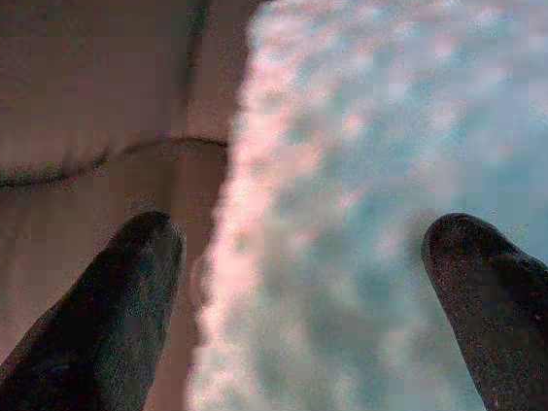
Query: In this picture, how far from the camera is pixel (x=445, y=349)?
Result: 8.2 cm or so.
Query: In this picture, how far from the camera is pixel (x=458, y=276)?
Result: 8.2 cm or so.
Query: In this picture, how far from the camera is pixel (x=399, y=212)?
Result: 10.1 cm or so.
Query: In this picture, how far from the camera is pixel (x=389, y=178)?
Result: 10.7 cm or so.
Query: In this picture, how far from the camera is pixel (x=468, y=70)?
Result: 11.5 cm or so.
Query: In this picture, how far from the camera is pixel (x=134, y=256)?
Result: 7.8 cm or so.
